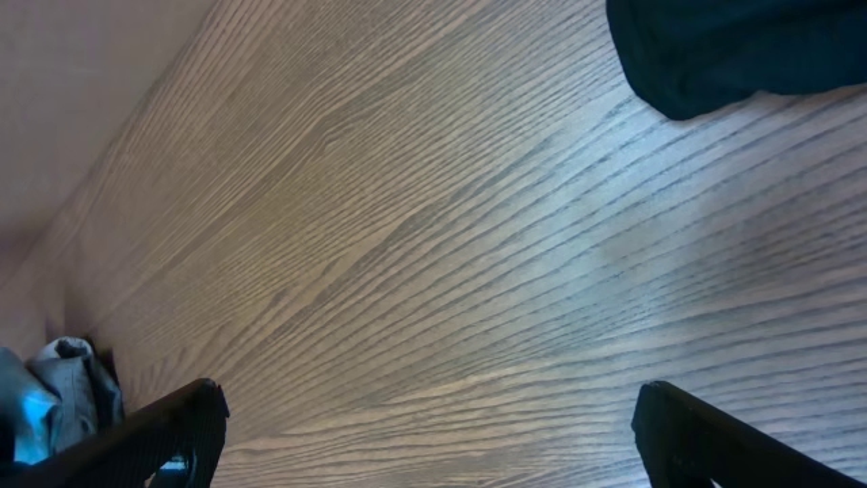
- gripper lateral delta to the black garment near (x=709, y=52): Right by 12.1 cm
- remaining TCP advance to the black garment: 13.5 cm
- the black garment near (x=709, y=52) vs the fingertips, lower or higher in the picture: Higher
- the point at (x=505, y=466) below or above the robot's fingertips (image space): Below
